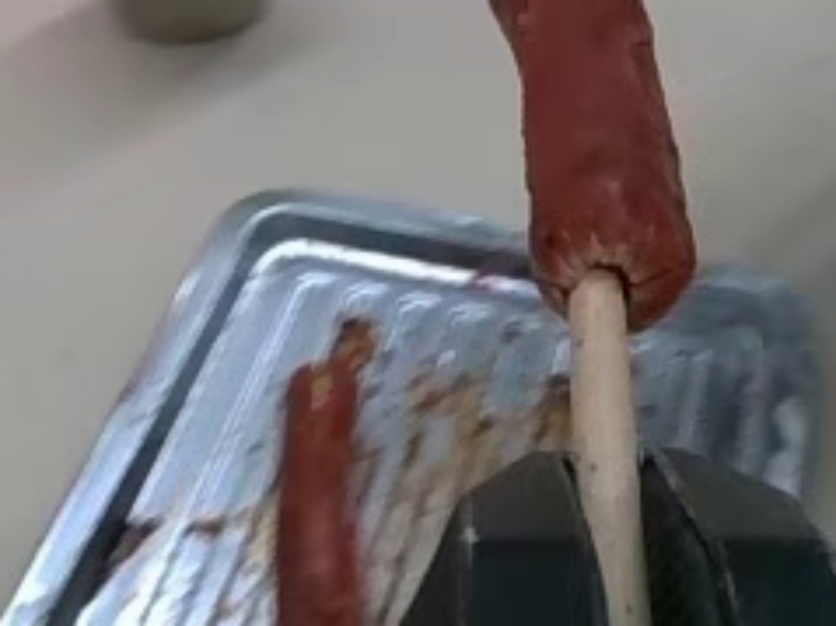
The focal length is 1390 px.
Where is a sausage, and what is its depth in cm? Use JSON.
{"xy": [606, 211], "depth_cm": 11.5}
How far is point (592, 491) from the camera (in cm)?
9.1
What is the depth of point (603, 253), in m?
0.11
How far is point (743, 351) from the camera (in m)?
0.31
